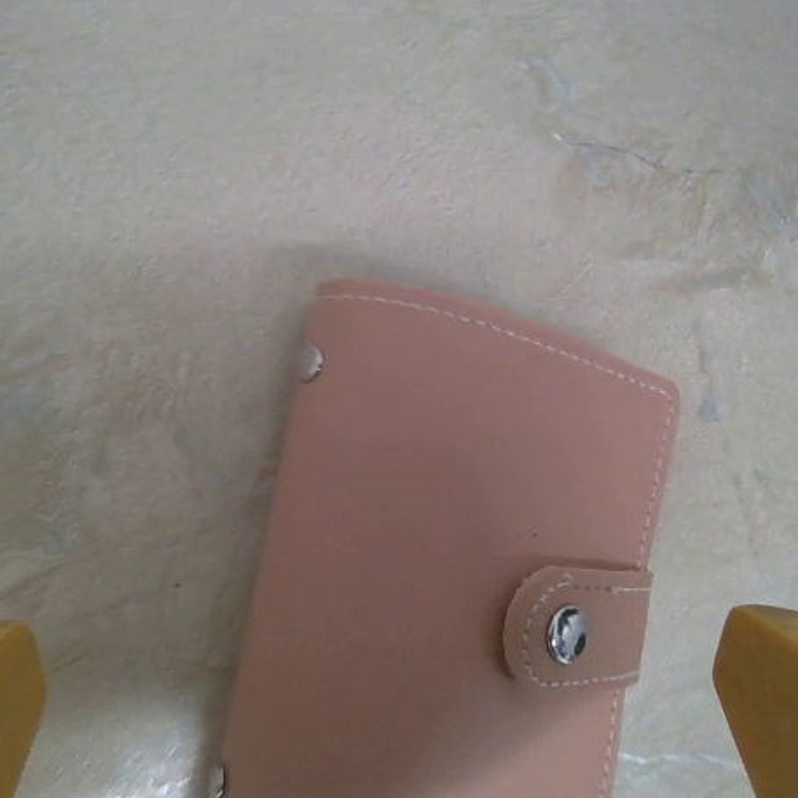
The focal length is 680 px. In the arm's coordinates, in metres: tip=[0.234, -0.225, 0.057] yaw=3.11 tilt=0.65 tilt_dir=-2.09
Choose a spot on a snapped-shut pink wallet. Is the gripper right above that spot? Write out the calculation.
Snapped-shut pink wallet: pixel (460, 575)
Where the gripper would land: (329, 612)
Offset right in the image ≈ 0.022 m
Offset up in the image ≈ 0.006 m
Image right, in the arm's axes = (cos(yaw), sin(yaw)) = (cos(3.11), sin(3.11)) = (-1.000, 0.032)
Image up, in the arm's axes = (-sin(yaw), cos(yaw)) = (-0.032, -1.000)
Move = offset right × image right + offset up × image up = 0.022 × (-1.000, 0.032) + 0.006 × (-0.032, -1.000) = (-0.022, -0.005) m
Goal = tip + move = (0.234, -0.225) + (-0.022, -0.005) = (0.212, -0.230) m
Distance to move = √((-0.022)² + (-0.005)²) = 0.023 m
Lined up (within 0.02 m)? 0.023 ≥ 0.02, so no
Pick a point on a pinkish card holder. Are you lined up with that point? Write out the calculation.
Pinkish card holder: pixel (453, 608)
Where the gripper would land: (329, 612)
Offset right in the image ≈ 0.021 m
Offset up in the image ≈ 0.000 m
Image right, in the arm's axes = (cos(yaw), sin(yaw)) = (cos(3.11), sin(3.11)) = (-1.000, 0.032)
Image up, in the arm's axes = (-sin(yaw), cos(yaw)) = (-0.032, -1.000)
Move = offset right × image right + offset up × image up = 0.021 × (-1.000, 0.032) + 0.000 × (-0.032, -1.000) = (-0.021, 0.001) m
Goal = tip + move = (0.234, -0.225) + (-0.021, 0.001) = (0.213, -0.224) m
Distance to move = √((-0.021)² + 0.001²) = 0.021 m
Lined up (within 0.02 m)? 0.021 ≥ 0.02, so no
